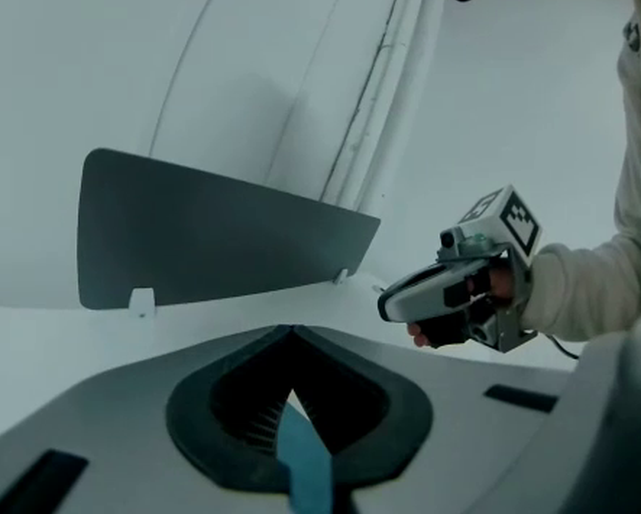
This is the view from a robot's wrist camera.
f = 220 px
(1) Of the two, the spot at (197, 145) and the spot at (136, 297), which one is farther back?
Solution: The spot at (197, 145)
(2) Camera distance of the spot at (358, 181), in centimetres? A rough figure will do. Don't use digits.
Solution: Sixty-three centimetres
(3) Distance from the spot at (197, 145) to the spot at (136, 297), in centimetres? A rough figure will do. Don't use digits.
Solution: Twenty-nine centimetres
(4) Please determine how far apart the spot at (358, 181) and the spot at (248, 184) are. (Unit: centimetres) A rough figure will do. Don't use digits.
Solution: Forty centimetres
